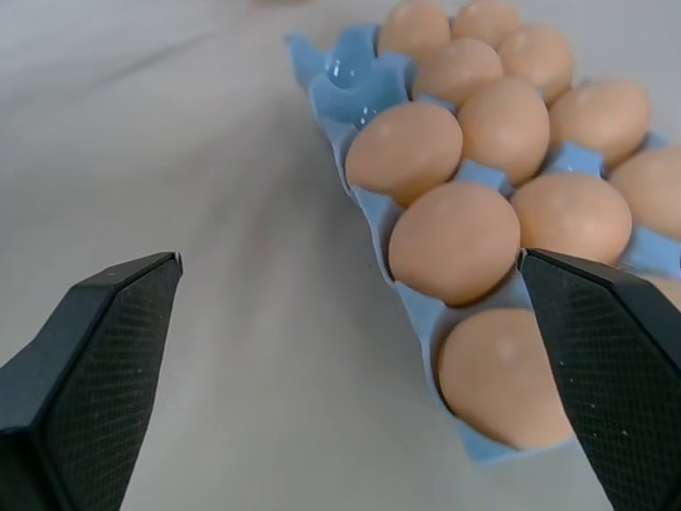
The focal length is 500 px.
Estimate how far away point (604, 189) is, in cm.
17.3
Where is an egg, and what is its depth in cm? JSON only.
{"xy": [453, 246], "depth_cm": 16.4}
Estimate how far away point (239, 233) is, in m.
0.216
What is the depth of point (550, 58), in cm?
24.5
